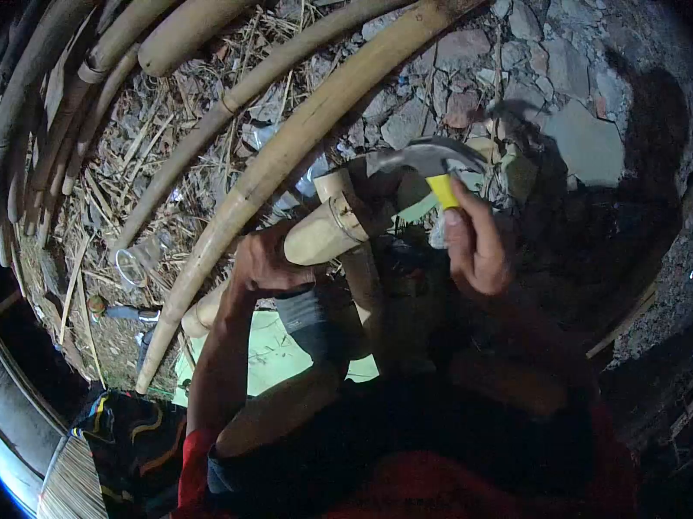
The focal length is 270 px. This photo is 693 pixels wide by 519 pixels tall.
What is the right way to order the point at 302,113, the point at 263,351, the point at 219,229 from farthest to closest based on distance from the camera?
the point at 263,351 → the point at 219,229 → the point at 302,113

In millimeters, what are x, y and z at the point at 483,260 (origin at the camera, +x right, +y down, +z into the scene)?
(133, 1, 235)

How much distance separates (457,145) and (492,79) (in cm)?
24.6

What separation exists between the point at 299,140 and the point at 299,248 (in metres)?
0.148

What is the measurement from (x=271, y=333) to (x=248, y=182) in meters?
0.371

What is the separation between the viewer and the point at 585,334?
504 mm

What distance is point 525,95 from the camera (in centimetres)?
28.9

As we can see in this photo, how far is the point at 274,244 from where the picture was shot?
36.5cm

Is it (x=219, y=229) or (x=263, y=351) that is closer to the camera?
(x=219, y=229)

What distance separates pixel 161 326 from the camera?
568 mm

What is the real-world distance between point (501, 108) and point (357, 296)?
41.0cm

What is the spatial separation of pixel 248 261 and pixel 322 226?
119 millimetres

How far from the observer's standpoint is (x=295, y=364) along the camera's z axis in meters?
0.655

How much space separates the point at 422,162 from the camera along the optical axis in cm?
22.0

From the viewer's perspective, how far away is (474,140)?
1.150ft

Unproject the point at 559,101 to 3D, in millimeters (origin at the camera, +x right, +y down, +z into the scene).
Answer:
(375, -276, 288)

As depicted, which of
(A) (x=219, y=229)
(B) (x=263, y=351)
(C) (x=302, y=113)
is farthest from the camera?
(B) (x=263, y=351)

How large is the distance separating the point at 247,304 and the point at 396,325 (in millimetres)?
301

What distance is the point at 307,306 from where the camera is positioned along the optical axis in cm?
47.1

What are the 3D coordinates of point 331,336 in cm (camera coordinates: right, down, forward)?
(-3.1, 15.5, 52.2)

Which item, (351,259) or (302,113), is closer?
(302,113)

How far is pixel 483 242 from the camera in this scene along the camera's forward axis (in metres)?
0.226
